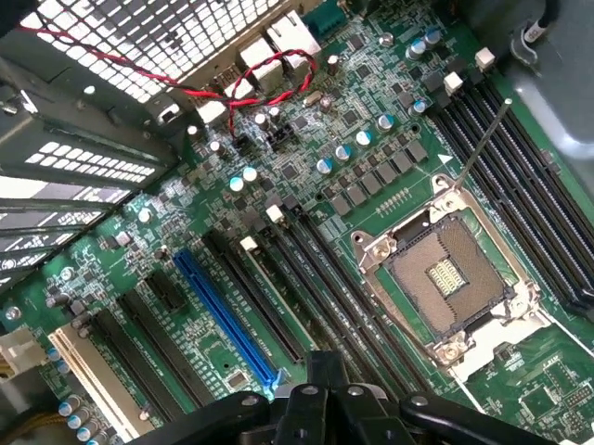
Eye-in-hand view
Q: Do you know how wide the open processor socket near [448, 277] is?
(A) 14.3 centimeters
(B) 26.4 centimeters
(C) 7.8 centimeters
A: C
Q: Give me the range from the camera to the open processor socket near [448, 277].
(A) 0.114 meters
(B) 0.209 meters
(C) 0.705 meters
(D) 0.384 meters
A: B
